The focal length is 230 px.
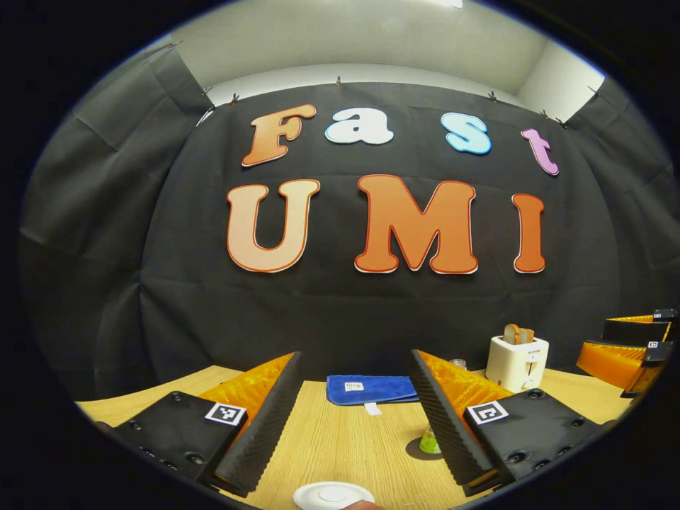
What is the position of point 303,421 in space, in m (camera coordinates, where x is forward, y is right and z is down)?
(0.350, -0.085, 0.395)

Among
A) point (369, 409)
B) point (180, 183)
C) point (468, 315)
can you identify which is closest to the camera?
point (369, 409)

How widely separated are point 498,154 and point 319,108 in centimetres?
69.6

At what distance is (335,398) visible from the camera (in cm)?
46.3

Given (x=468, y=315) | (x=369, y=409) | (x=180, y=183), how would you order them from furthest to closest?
(x=180, y=183) > (x=468, y=315) > (x=369, y=409)

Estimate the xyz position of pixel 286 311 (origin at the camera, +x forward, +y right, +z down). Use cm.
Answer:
(59.8, -15.0, 17.6)

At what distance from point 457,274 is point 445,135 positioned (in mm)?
549

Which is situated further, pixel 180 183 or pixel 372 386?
pixel 180 183

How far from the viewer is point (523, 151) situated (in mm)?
580

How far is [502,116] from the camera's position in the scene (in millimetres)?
646

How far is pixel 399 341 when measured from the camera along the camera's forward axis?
21.92 inches

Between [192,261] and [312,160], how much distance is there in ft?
1.723

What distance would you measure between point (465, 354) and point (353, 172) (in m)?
0.680

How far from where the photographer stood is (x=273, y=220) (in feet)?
2.056

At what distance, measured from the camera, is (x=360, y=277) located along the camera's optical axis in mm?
591

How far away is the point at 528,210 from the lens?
0.522 meters

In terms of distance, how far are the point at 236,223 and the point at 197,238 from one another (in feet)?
0.514

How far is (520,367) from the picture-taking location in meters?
0.314

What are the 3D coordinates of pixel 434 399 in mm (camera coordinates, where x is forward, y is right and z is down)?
(82, 45, 80)

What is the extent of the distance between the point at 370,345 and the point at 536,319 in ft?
1.682

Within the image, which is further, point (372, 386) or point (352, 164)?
point (352, 164)

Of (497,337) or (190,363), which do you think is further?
(190,363)

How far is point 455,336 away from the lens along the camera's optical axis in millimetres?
523
